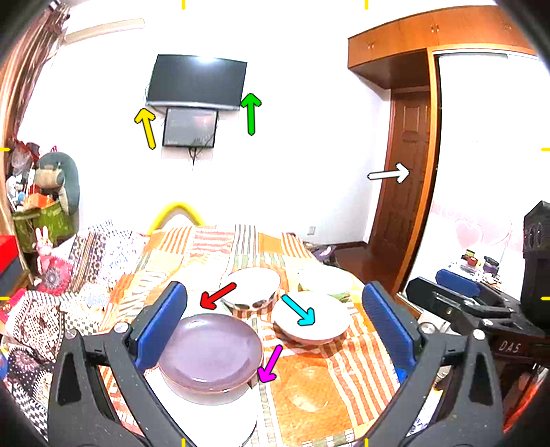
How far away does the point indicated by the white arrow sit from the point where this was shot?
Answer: 74.5 inches
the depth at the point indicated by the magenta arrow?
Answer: 11.3 inches
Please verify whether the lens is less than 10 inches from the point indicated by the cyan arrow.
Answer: nope
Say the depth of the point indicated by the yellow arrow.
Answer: 46.9 inches
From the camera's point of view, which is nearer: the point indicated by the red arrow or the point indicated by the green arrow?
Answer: the point indicated by the red arrow
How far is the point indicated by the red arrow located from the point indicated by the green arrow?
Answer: 62.5 inches
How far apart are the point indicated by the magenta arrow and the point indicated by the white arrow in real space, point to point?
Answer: 89.7 inches
